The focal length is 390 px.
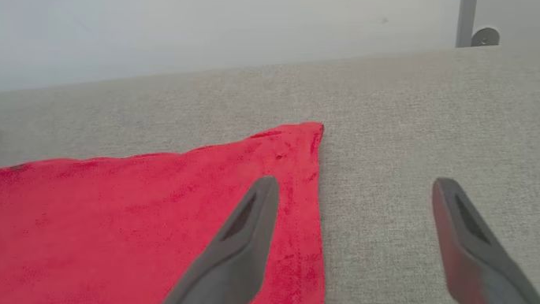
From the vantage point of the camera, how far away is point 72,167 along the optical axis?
313 millimetres

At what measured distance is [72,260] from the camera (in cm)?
25.7

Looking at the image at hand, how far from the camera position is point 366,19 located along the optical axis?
1.625ft

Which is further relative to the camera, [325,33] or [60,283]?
[325,33]

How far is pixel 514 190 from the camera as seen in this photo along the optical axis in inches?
8.48

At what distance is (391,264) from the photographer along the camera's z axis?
8.03 inches

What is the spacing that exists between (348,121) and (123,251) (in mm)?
169

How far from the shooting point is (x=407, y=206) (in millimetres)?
225

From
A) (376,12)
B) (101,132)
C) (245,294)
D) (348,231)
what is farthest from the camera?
(376,12)

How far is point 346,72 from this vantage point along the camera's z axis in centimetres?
34.1

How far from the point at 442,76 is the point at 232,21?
1.016 feet

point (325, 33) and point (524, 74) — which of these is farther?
point (325, 33)

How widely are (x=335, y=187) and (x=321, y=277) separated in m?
0.061

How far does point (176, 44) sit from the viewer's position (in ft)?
1.846

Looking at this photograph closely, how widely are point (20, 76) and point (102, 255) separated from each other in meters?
0.498

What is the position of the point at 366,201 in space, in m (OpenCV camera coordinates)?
(0.059, 0.031, 0.234)

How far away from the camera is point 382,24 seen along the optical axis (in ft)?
1.631

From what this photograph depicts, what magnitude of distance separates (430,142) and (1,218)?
294mm

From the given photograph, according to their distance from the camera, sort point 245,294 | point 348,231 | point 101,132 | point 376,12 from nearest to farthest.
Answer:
point 245,294 < point 348,231 < point 101,132 < point 376,12

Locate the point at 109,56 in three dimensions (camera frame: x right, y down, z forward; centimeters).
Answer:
(-22.4, -13.7, 59.1)

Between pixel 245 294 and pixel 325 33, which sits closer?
pixel 245 294

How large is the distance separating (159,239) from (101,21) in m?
0.409

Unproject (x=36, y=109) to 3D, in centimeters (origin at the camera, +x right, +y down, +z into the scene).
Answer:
(-21.0, -4.0, 39.6)
